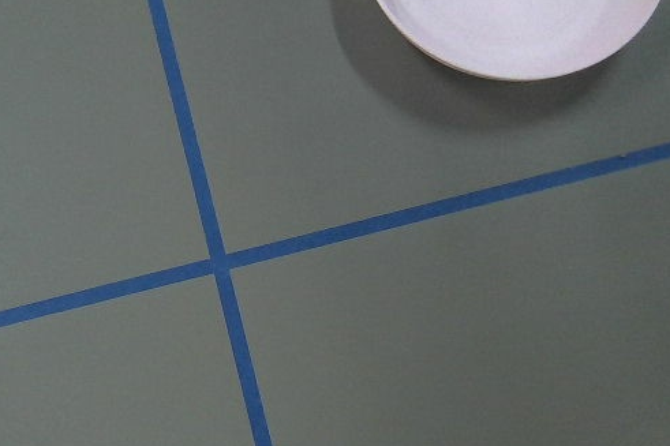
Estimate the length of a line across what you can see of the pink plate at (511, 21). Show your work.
Real span: about 15.6 cm
Opposite edges: (392, 20), (646, 20)
Span in the image = 646 - 392 = 254 px
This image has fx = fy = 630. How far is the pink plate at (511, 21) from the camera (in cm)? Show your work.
Distance = focal length * real span / span in the image = 630 * 15.6 / 254 = 38.7 cm
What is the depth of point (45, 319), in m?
0.400
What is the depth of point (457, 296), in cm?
39.5
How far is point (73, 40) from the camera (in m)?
0.423
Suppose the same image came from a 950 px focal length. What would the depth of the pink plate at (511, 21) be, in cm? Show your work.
Distance = focal length * real span / span in the image = 950 * 15.6 / 254 = 58.3 cm
